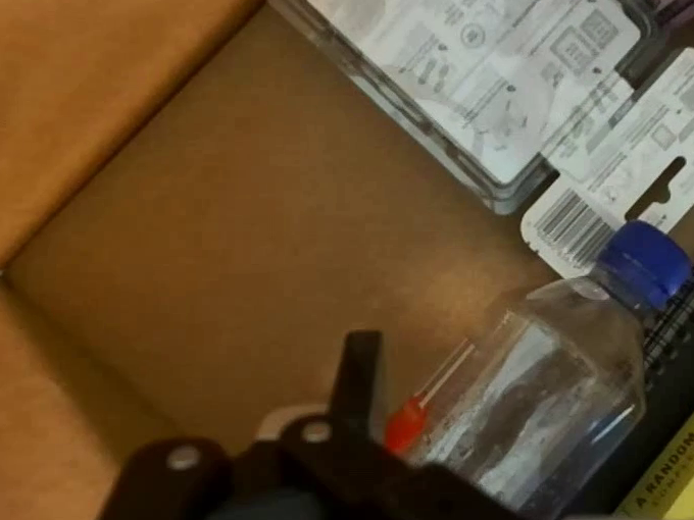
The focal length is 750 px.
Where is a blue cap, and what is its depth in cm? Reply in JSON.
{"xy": [644, 259], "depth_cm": 26.0}
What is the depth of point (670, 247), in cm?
26.1
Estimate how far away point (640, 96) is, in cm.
28.7
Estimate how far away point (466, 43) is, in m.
0.278
